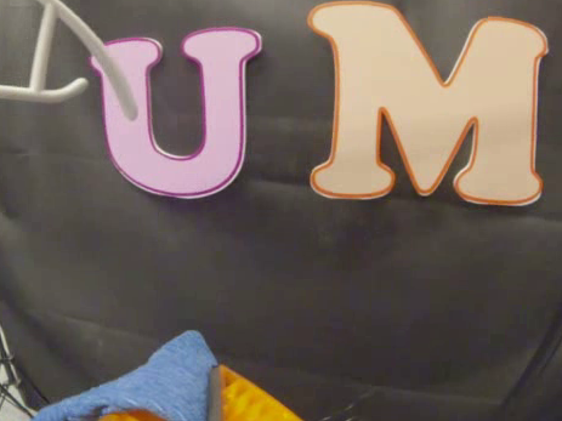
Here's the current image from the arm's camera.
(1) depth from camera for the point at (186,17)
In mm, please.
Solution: 519 millimeters.
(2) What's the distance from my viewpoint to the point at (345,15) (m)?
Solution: 0.440 meters.
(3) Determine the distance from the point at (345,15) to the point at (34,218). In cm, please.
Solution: 69.3 centimeters.
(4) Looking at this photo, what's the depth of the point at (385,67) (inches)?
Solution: 18.1 inches.
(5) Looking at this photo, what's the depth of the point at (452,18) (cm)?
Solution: 43.9 centimeters.
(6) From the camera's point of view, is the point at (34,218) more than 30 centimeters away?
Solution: Yes.
